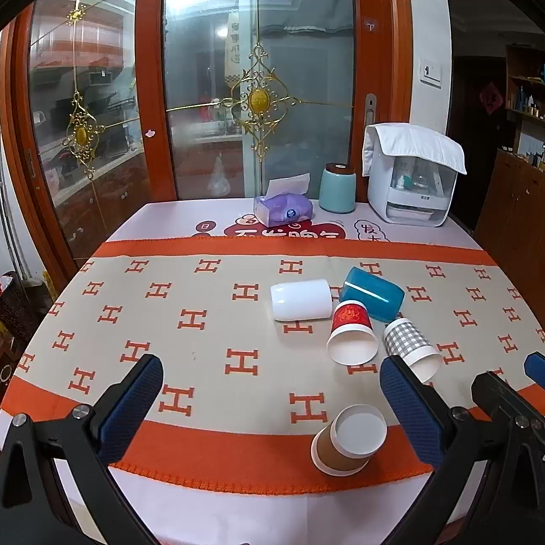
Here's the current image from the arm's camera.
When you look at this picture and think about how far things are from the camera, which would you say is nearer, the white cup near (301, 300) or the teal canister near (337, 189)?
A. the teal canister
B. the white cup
B
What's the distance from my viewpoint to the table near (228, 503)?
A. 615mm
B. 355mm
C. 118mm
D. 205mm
D
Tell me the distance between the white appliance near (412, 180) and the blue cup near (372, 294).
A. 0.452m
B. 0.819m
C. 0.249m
A
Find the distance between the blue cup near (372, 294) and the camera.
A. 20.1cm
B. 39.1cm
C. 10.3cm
B
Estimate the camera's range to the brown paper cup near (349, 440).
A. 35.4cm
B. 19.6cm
B
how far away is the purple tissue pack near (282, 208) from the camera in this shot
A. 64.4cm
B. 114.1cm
A
